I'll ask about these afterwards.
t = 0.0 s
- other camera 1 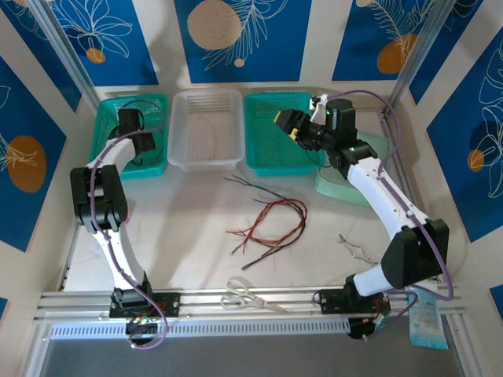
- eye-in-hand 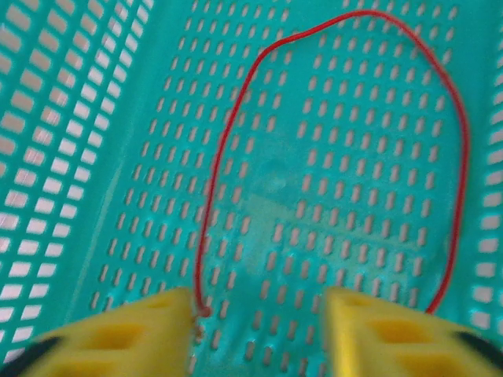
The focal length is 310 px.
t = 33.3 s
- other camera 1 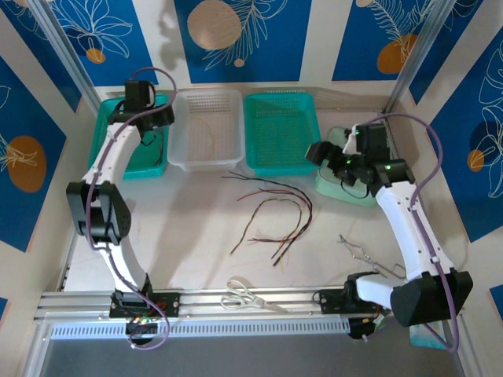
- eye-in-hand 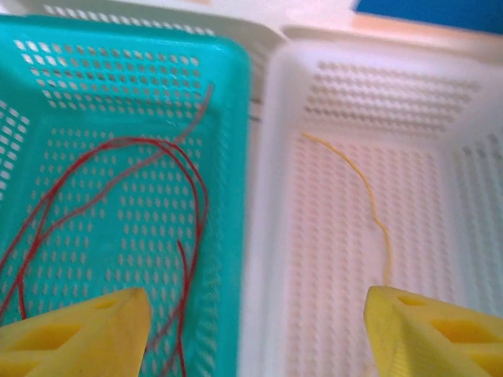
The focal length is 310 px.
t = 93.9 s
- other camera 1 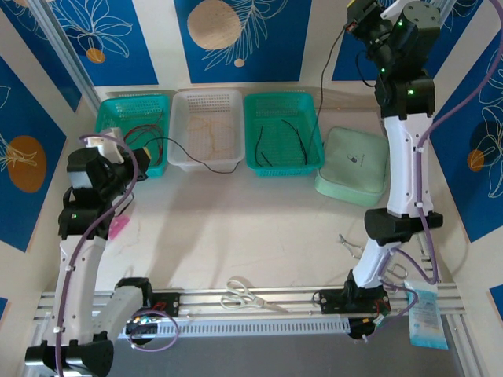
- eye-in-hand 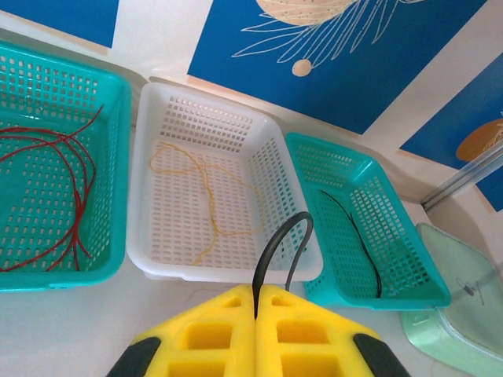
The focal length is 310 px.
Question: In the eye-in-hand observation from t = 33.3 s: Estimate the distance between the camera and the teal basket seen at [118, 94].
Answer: About 32 centimeters

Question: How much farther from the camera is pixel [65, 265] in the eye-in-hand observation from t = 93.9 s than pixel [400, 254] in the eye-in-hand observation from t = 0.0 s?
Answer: 22 centimeters

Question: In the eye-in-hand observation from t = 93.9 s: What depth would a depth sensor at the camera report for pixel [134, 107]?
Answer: About 55 centimeters

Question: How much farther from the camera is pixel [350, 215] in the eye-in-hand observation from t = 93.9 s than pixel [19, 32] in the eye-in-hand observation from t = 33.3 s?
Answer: 43 centimeters

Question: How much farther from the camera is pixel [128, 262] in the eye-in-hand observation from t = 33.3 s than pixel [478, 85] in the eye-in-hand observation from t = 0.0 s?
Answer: 13 centimeters

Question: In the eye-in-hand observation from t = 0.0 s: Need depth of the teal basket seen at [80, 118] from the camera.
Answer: About 16 centimeters

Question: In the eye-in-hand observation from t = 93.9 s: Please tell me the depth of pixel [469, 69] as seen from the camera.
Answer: About 61 centimeters

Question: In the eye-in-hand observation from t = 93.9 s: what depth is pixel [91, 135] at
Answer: About 51 centimeters

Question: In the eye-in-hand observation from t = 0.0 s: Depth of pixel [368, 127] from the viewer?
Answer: About 17 centimeters

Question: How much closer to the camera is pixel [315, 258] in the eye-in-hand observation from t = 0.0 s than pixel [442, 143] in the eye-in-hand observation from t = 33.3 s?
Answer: 20 centimeters

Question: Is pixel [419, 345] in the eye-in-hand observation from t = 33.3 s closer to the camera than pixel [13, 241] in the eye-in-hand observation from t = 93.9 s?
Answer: Yes

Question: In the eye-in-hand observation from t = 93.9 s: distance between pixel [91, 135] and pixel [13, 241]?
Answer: About 21 centimeters

